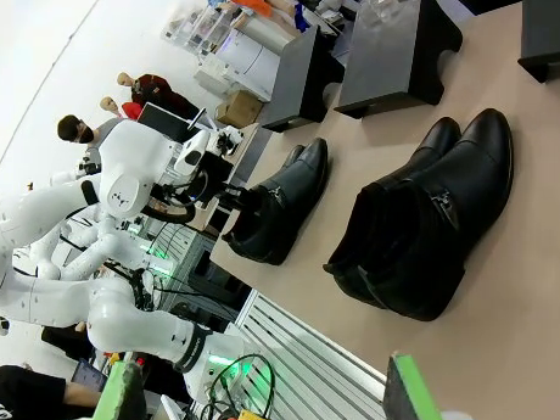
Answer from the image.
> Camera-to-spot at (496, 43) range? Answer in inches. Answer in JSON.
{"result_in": 23.3}
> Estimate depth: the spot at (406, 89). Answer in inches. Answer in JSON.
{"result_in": 25.0}
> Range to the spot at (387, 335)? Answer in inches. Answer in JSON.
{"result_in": 20.1}
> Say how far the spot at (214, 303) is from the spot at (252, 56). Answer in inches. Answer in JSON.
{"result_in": 128.8}
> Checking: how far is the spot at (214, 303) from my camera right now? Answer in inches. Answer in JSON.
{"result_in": 86.5}
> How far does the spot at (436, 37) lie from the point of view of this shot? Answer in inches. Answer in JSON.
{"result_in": 25.7}
